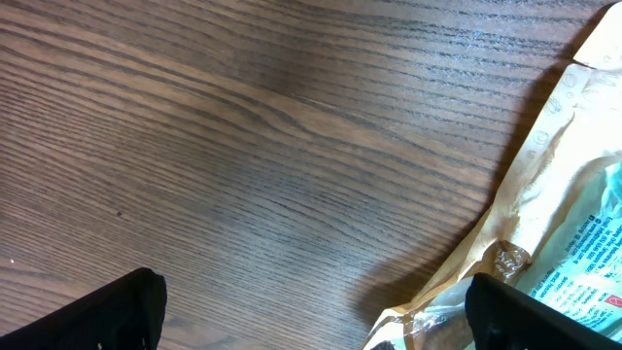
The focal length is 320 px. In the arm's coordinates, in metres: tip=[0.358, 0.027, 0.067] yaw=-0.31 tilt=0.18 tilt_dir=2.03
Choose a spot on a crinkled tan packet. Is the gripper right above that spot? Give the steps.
Crinkled tan packet: pixel (573, 142)
Spot straight below the gripper: (328, 195)
Offset right in the picture ≈ 0.107 m
Offset up in the picture ≈ 0.034 m
Picture right, in the arm's axes = (cos(yaw), sin(yaw)) = (cos(-0.31), sin(-0.31)) = (0.952, -0.305)
Picture up, in the arm's axes = (-sin(yaw), cos(yaw)) = (0.305, 0.952)
Move = offset right × picture right + offset up × picture up = 0.107 × (0.952, -0.305) + 0.034 × (0.305, 0.952) = (0.112, 0.000) m
New position = tip + move = (0.358, 0.027) + (0.112, 0.000) = (0.470, 0.027) m
Distance to move = √(0.112² + 0.000²) = 0.112 m
Lined up (within 0.02 m)? 0.112 ≥ 0.02, so no
